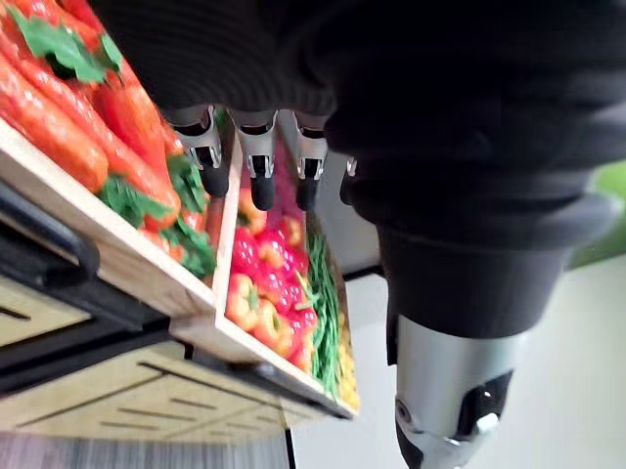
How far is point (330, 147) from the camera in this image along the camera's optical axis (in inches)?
2.73

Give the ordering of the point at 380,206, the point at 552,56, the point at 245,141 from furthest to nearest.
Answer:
the point at 245,141, the point at 380,206, the point at 552,56

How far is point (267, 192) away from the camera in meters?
0.20

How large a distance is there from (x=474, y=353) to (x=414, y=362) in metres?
0.02

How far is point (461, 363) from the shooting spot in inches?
3.26

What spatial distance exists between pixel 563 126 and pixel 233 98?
0.240ft

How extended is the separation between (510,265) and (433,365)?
4.3 centimetres

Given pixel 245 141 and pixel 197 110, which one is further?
pixel 245 141

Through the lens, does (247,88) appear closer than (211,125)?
Yes

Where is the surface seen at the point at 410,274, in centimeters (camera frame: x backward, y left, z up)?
(-7.4, -2.2, -0.8)

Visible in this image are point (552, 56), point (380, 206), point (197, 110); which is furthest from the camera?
point (197, 110)

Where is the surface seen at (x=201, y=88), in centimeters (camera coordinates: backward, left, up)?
(-7.8, 3.2, 4.1)

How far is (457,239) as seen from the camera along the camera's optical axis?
60mm

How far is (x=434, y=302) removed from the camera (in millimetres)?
74

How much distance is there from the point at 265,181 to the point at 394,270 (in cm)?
12.9

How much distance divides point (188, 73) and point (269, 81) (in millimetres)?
21

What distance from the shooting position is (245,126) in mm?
132

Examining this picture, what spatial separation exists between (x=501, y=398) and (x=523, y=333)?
33 mm

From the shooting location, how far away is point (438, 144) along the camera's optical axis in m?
0.05

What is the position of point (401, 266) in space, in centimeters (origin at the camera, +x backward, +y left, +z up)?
(-7.4, -2.0, -0.6)

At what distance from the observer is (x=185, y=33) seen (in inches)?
2.39

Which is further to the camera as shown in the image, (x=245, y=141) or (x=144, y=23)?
(x=245, y=141)

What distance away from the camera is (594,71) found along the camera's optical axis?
0.154 ft
